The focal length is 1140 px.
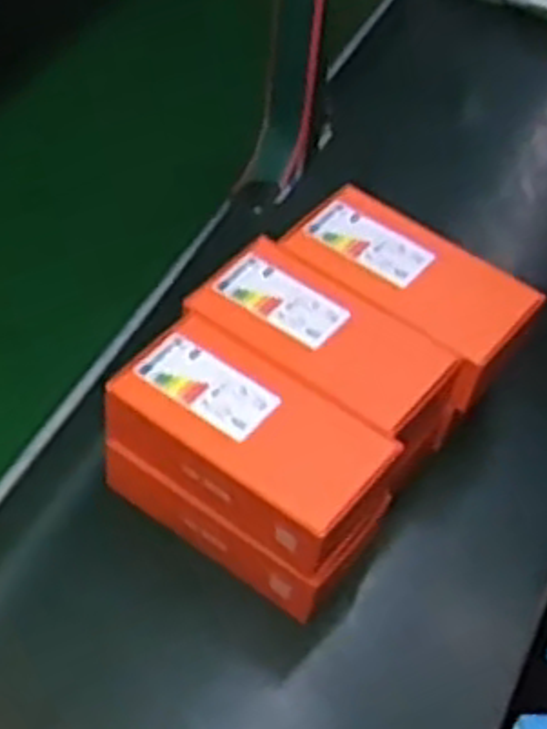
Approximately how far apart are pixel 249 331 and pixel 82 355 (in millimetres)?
163

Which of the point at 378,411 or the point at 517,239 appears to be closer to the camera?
the point at 378,411

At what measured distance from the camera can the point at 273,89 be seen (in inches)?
41.68

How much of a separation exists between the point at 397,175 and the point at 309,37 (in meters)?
0.373

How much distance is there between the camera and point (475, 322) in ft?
2.793

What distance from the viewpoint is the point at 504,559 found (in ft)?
3.116

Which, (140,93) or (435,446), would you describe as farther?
(140,93)

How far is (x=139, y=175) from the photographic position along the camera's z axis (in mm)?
1191

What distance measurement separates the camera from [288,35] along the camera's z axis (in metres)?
1.010

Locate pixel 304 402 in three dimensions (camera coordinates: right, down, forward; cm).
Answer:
(2.2, 2.7, 80.6)

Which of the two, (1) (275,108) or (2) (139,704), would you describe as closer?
(2) (139,704)

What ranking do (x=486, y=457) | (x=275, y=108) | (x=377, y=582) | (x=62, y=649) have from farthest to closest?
(x=275, y=108) > (x=486, y=457) > (x=377, y=582) > (x=62, y=649)

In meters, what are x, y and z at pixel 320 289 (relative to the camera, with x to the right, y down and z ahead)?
(0.036, -0.057, 0.872)

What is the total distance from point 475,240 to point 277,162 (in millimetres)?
326

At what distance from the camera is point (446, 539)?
0.916 meters

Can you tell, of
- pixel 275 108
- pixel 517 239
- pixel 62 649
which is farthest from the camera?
pixel 517 239

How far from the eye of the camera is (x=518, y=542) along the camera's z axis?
955mm

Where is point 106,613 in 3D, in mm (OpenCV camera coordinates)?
(-117, 174, 784)

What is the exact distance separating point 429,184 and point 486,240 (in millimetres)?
92

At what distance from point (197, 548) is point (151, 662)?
89 millimetres

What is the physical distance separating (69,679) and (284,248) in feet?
1.189

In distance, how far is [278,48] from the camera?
1027mm

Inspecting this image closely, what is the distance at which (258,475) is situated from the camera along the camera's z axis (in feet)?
2.479
